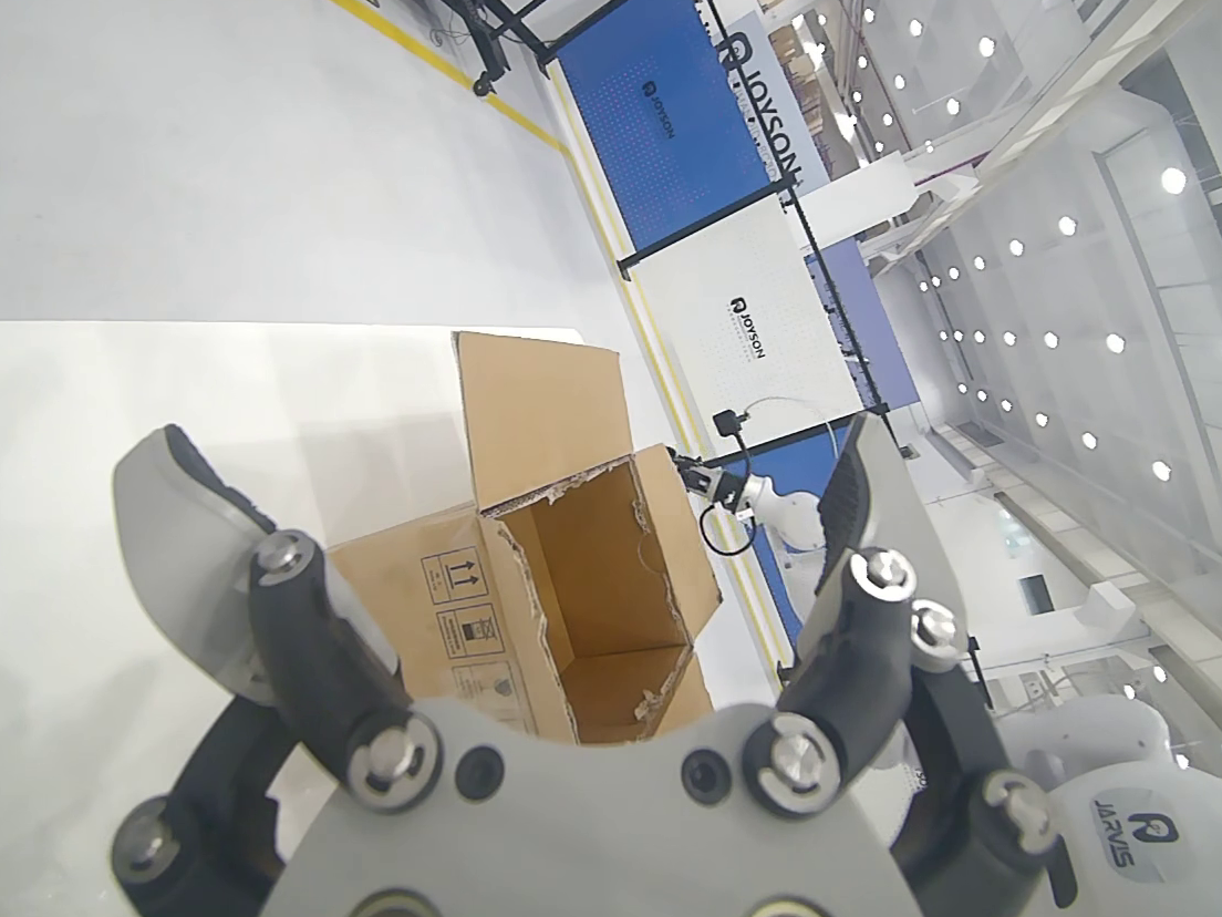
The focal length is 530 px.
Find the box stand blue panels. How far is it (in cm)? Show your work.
Location: (672, 117)
Edge pixels: (613, 9), (706, 219)
Apparent size = sqrt((706 - 613)^2 + (219 - 9)^2) = 230 px
Physical size ≈ 145.3 cm
Distance = focal length * physical size / apparent size = 530 * 145.3 / 230 = 334.8 cm
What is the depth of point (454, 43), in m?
2.43
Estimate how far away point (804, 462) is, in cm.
309.2
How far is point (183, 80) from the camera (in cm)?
113.3
